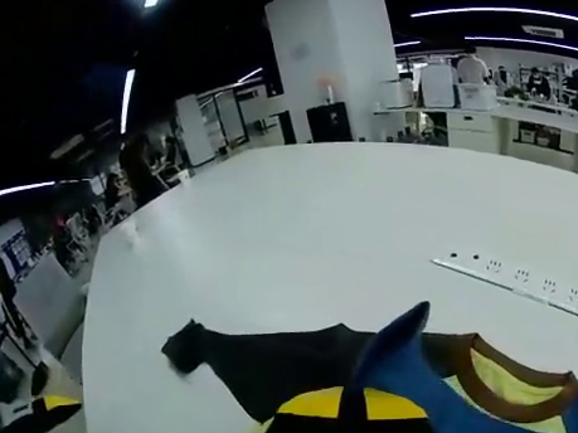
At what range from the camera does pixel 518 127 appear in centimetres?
301.7

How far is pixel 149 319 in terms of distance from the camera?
424 mm

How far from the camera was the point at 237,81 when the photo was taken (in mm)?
5876

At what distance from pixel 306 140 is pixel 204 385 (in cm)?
300.1

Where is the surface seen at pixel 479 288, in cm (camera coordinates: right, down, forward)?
(23.0, 8.2, 25.5)

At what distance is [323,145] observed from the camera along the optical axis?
1.23m

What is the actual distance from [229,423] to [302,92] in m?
3.04

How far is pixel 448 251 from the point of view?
1.096 ft

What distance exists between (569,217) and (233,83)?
6776 millimetres

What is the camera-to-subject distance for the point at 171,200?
4.028ft

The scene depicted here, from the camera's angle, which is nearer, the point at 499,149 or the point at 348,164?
the point at 348,164

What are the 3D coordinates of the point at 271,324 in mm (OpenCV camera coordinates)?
(-26, 137, 323)

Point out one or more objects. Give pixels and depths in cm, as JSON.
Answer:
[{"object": "dark sleeve", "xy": [265, 364], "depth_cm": 25.9}, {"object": "white power strip", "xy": [529, 282], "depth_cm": 22.7}, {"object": "brown collar", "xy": [516, 393], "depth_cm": 12.5}, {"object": "white pillar", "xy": [334, 62], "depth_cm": 233.4}]

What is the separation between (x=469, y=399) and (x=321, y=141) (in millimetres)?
2634

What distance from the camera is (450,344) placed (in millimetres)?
202

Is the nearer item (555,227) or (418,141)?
(555,227)

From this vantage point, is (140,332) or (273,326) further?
(140,332)

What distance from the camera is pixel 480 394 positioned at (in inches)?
5.64
